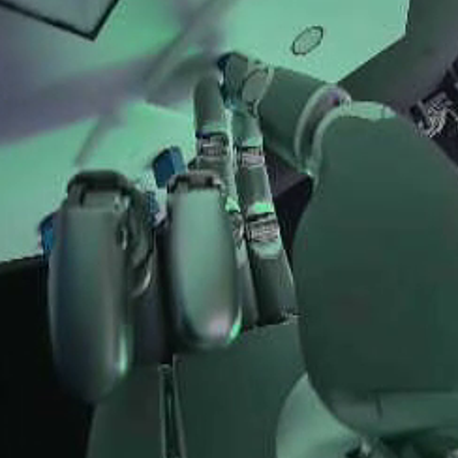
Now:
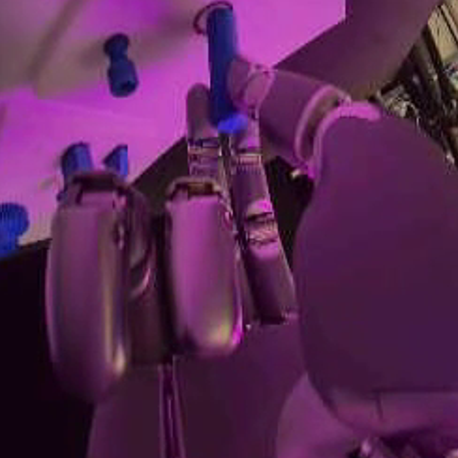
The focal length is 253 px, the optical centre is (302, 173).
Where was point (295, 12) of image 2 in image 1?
[366, 32]
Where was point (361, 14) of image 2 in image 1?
[418, 30]
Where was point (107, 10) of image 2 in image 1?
[225, 29]
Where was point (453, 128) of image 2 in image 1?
out of view
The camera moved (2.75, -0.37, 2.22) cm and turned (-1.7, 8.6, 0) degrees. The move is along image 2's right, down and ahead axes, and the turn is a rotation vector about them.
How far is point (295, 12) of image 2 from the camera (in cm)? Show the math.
Same point in image 1: (366, 32)
Lens distortion: too large to triangulate
Depth ~ 16.6 cm
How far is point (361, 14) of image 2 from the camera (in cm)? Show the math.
Same point in image 1: (418, 30)
Lens distortion: too large to triangulate
Depth ~ 22.1 cm
